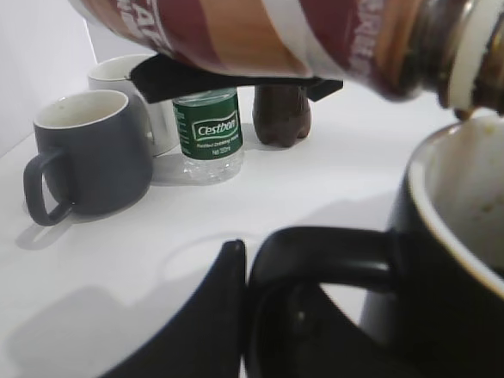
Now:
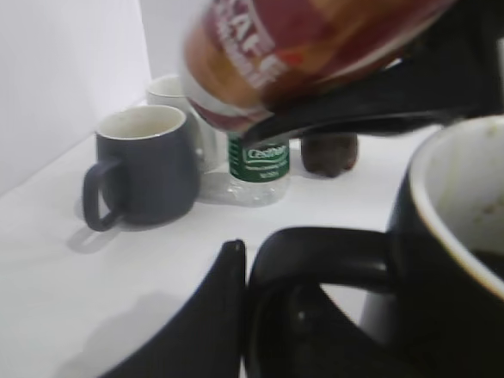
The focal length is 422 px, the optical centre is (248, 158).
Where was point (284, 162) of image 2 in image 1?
[235, 136]
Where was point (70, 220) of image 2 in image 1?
[19, 218]
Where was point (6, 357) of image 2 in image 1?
out of view
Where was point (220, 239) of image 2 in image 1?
[177, 221]
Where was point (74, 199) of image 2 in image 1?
[21, 196]
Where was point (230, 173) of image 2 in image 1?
[183, 153]
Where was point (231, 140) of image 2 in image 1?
[179, 119]
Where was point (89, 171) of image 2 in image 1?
[29, 164]
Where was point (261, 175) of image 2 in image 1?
[214, 151]
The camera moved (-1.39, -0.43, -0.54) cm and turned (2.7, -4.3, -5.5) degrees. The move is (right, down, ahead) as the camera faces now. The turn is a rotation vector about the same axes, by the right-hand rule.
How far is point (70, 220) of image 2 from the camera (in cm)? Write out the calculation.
Same point in image 1: (19, 218)
Lens distortion: small
With the camera's turn undone = (19, 218) rotated by (-2.7, 4.3, 5.5) degrees = (52, 216)
Disparity in x = 52 − 70 = -18 px
Pixels from centre = 52 − 248 = -196 px
Depth = (focal length × move right − pixels from centre × move ahead) ÷ disparity = (422 × (-1.39) − (-196) × (-0.54)) ÷ (-18) = (-586.58 − 105.84) ÷ (-18) = -692.42 ÷ (-18) = 38.5 cm
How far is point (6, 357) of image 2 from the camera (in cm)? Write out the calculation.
Same point in image 1: out of view, so can't triangulate
Depth by eye ≈ 25.9 cm
